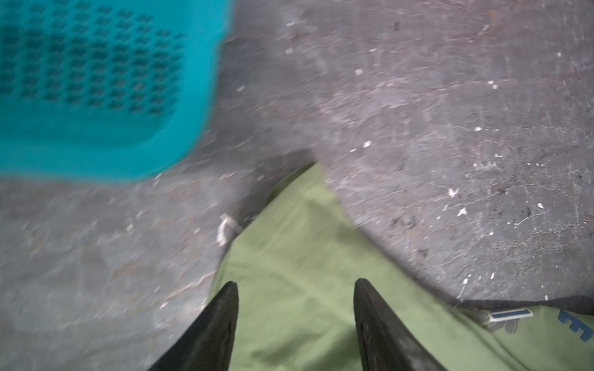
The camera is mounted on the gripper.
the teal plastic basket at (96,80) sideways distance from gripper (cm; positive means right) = -16
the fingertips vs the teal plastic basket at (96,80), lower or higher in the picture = lower
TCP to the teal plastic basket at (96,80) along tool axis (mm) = 127
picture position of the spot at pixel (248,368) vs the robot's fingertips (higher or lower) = lower
